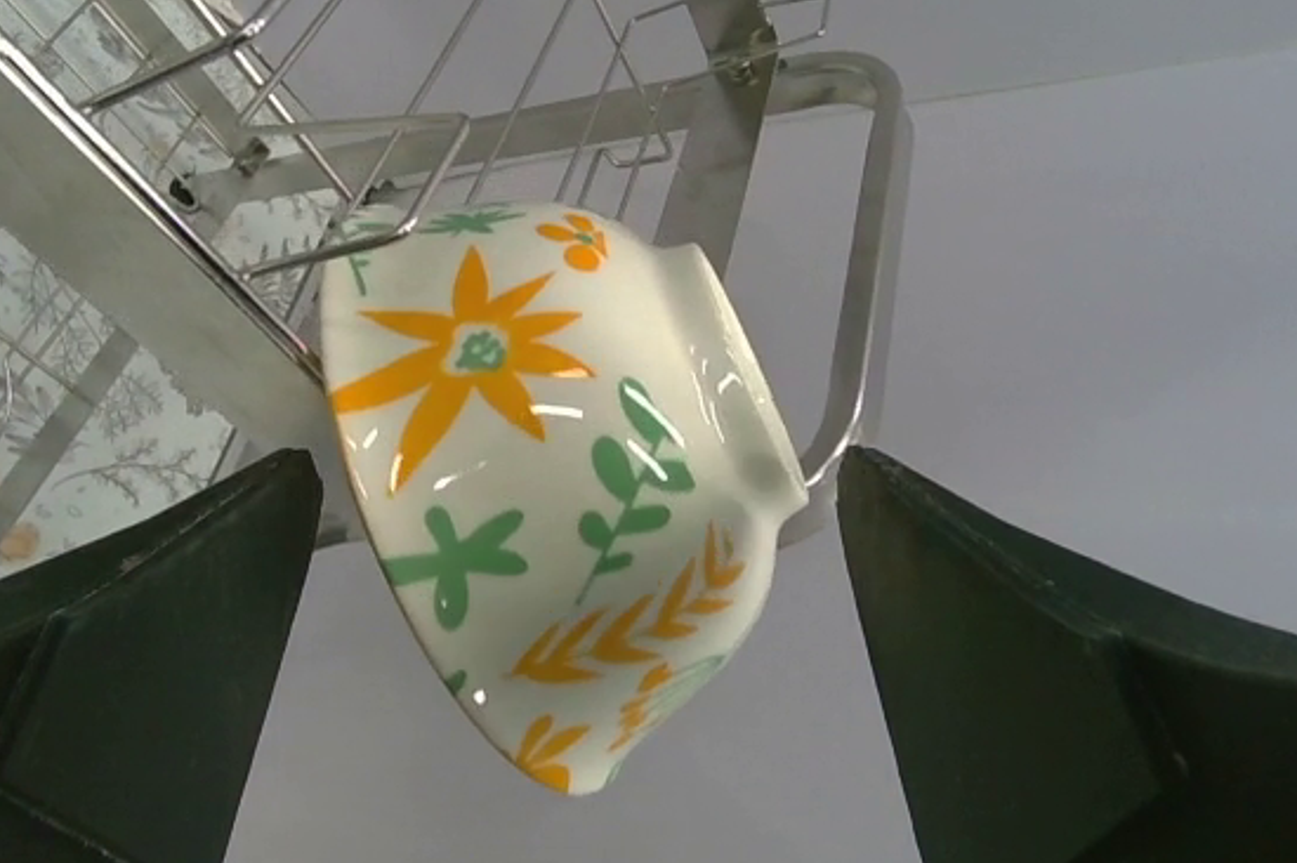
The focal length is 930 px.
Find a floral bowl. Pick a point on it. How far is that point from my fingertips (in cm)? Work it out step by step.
Where the fingertips would meet: at (574, 460), depth: about 14.9 cm
Floral bowl: at (574, 472), depth: about 13.5 cm
Forward = object depth - fingertip depth = 13.5 - 14.9 = -1.4 cm
Right of the fingertips: about 0.0 cm
Down from the fingertips: about 0.0 cm
Distance = sqrt(forward^2 + right^2 + down^2) = sqrt((-1.4)^2 + 0.0^2 + 0.0^2) = 1.4 cm
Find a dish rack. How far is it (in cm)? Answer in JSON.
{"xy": [88, 189], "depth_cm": 11.6}
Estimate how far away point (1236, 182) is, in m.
0.408
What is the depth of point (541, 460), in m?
0.134
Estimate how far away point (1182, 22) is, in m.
0.440
